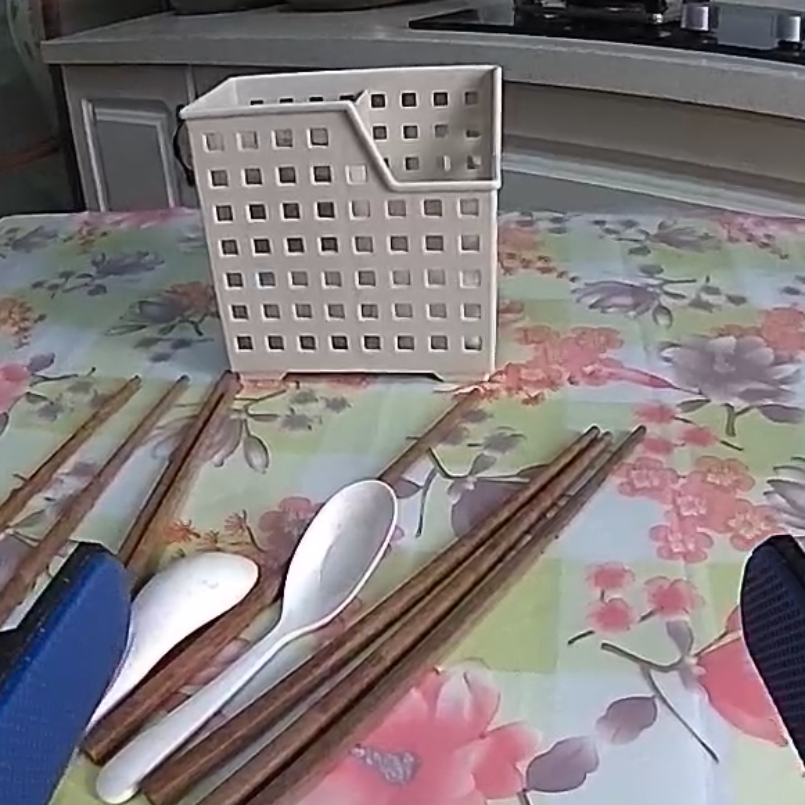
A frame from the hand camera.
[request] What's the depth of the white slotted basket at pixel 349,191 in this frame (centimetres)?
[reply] Roughly 40cm.
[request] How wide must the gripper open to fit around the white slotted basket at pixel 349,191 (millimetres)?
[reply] Roughly 143mm.
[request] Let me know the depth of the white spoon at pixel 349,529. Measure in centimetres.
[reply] Roughly 32cm.
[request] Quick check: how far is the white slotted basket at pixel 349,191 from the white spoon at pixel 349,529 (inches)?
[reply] Roughly 6in.
